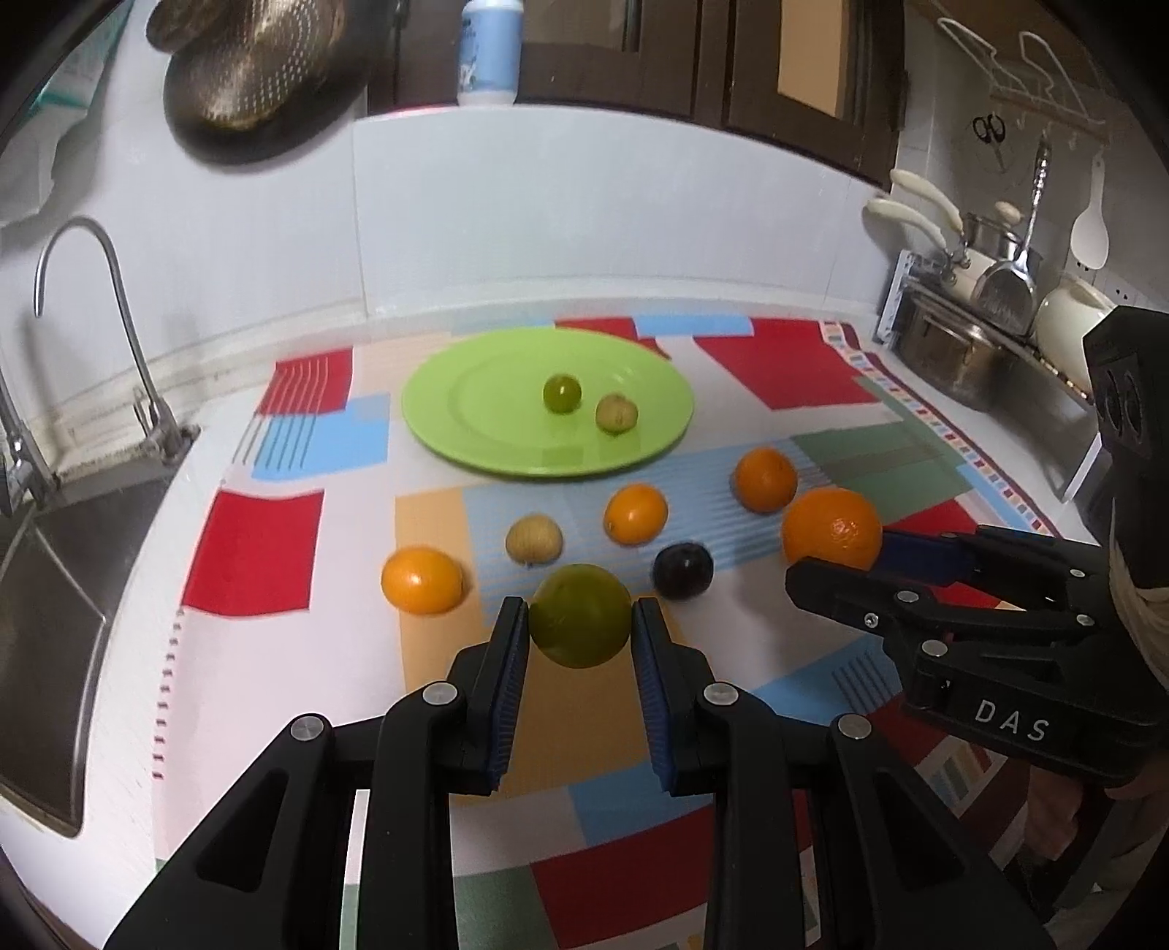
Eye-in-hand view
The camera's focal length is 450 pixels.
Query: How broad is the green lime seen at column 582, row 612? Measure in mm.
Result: 27 mm.
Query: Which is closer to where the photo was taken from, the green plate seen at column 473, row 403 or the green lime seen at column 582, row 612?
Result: The green lime.
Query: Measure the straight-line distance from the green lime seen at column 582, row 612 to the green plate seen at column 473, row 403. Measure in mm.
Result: 254 mm.
